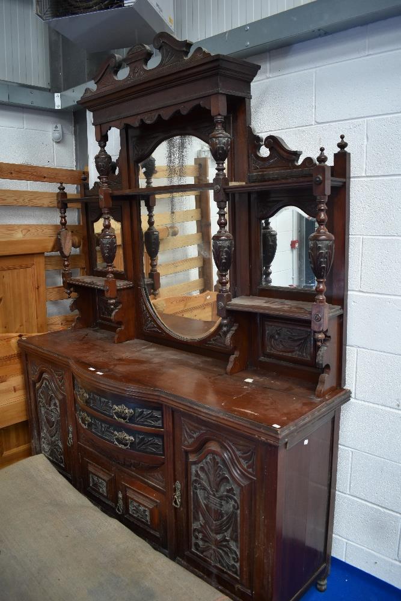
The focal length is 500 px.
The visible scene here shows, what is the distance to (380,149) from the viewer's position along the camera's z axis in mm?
1725

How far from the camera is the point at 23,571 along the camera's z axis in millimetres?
1589

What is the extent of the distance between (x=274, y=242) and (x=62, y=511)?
1.31 metres

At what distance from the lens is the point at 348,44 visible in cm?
175

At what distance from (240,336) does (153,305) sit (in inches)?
24.2

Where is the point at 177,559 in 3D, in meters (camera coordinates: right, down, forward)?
(-0.09, 1.00, 1.95)

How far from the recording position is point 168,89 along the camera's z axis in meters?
1.97

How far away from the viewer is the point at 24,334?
2.74 meters

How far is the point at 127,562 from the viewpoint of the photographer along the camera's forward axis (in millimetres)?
1633

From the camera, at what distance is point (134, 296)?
249cm

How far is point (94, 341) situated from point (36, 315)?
46 cm

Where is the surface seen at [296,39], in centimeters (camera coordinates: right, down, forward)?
(35, -95, 183)

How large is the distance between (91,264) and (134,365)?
0.89 meters

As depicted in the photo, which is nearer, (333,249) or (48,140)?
(333,249)

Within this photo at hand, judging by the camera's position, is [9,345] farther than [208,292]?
Yes

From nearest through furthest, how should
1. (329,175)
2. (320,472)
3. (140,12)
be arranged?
(329,175) → (320,472) → (140,12)

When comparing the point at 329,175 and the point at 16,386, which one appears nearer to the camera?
the point at 329,175

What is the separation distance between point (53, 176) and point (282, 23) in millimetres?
1516

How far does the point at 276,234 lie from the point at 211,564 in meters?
1.23

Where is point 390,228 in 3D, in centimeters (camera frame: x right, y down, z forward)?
(66, -25, 174)

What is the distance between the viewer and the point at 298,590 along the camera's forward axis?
181 centimetres

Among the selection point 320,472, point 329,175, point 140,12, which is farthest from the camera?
point 140,12

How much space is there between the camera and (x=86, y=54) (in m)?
2.86
